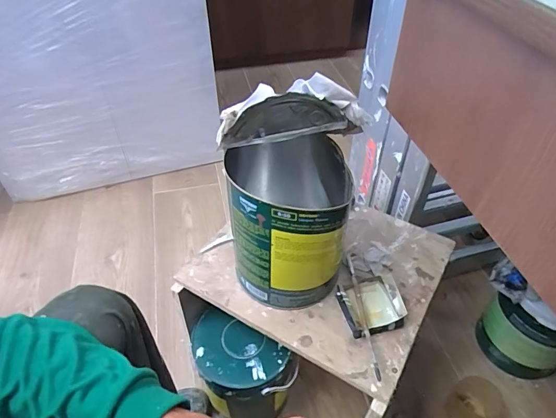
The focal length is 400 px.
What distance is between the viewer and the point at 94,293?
42.0cm

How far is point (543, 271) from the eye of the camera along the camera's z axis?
286 mm

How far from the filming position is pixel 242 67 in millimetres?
1574

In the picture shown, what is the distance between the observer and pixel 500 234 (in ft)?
1.06

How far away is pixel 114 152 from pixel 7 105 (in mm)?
265

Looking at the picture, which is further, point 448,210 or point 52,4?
point 448,210

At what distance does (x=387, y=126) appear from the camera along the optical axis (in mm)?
715

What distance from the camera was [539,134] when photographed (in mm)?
272

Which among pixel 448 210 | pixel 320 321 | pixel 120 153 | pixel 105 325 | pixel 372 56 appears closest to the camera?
pixel 105 325

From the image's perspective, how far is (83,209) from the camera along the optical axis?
3.676ft

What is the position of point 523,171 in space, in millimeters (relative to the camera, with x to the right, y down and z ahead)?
(177, -27, 290)

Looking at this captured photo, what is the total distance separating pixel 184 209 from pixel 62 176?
337 millimetres

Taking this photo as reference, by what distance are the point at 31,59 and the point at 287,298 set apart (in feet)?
2.41

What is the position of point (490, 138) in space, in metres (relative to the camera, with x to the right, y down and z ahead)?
(0.169, -0.056, 0.321)

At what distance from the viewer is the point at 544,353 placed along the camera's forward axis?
75.1cm

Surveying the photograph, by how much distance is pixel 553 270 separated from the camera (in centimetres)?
27.9

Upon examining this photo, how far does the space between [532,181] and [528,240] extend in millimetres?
45

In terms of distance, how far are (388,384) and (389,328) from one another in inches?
2.84

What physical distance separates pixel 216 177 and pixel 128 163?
0.26 meters

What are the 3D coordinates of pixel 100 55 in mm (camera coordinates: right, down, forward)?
(-393, -341, 892)

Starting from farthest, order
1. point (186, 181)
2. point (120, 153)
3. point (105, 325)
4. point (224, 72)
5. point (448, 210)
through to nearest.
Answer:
point (224, 72), point (186, 181), point (120, 153), point (448, 210), point (105, 325)

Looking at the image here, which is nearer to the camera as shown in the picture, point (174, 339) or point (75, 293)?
point (75, 293)

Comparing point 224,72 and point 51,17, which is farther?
point 224,72
